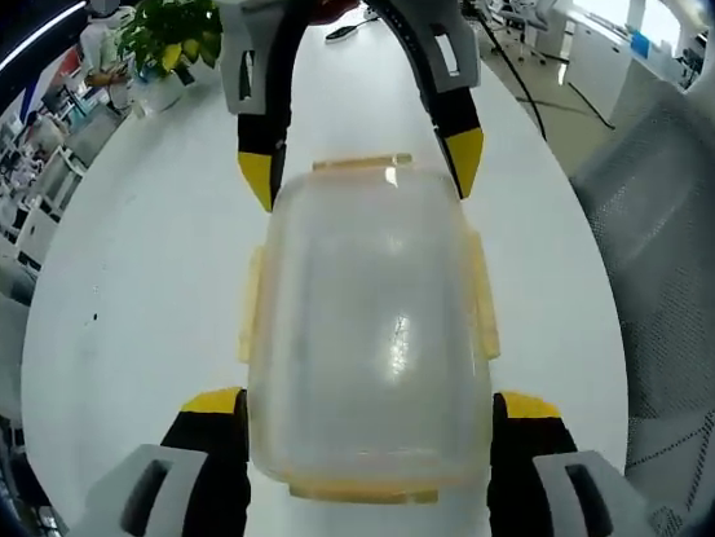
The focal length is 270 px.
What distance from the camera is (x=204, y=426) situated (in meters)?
0.070

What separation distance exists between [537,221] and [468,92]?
0.155 meters

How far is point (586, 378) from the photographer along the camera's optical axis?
5.44 inches

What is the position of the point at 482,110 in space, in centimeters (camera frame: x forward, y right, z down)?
(27.9, 15.7, -20.2)

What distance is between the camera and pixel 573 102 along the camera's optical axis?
1.464m

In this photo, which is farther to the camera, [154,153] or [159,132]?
[159,132]

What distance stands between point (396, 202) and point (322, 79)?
1.093 ft

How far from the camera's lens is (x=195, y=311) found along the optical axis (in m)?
0.216

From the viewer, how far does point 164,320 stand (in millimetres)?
218

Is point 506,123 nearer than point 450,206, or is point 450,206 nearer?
point 450,206

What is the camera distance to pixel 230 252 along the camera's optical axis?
237 millimetres

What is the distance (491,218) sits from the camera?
20.9 cm

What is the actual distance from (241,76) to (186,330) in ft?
0.686

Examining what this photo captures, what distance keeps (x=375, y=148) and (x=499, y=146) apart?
0.136 m

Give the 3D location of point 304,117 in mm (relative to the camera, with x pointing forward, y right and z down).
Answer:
(320, -73, -201)

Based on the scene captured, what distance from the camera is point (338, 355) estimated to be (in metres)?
0.157

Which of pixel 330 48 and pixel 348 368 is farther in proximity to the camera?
pixel 330 48

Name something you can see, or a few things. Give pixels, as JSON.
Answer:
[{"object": "potted plant", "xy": [171, 31]}, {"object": "white table", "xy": [132, 271]}, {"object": "clear plastic container", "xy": [365, 322]}, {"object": "grey mesh chair", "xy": [688, 309]}]
